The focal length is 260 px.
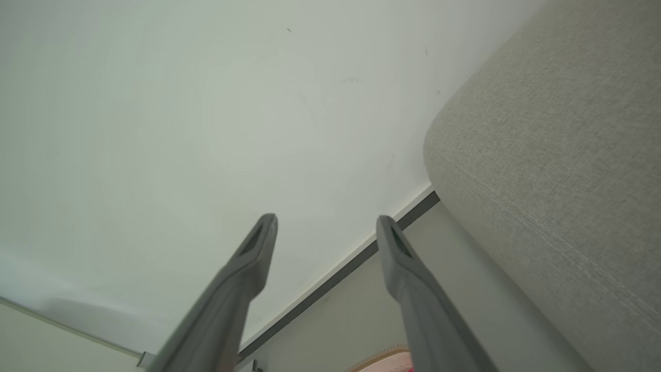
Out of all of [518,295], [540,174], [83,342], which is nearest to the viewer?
[540,174]

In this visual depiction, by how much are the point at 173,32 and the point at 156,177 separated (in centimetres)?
34.6

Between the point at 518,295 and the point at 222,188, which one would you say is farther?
the point at 222,188

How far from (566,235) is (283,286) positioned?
820 mm

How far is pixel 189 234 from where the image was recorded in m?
0.743

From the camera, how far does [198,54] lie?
0.526 meters

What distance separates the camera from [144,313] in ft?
2.928

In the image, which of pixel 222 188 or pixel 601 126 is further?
pixel 222 188

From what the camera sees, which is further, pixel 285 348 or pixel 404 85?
pixel 285 348

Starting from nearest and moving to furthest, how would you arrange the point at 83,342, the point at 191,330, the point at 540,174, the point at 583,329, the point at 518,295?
the point at 191,330 → the point at 583,329 → the point at 540,174 → the point at 518,295 → the point at 83,342

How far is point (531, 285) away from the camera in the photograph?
237 mm

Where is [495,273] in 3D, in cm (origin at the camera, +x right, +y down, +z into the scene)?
(35.0, 14.2, 52.2)

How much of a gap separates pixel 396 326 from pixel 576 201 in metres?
0.537

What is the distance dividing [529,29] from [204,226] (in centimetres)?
80.7

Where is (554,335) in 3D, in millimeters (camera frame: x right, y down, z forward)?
(367, 212, 391)

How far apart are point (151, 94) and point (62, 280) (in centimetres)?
72.7

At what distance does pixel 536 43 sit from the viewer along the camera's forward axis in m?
0.281

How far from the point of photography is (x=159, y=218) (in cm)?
70.9

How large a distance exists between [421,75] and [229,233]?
67.0 cm

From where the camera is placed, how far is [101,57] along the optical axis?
1.672 ft

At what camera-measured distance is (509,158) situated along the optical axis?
248mm

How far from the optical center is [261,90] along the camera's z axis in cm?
57.2

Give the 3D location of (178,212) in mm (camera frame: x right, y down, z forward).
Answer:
(-425, 18, 706)
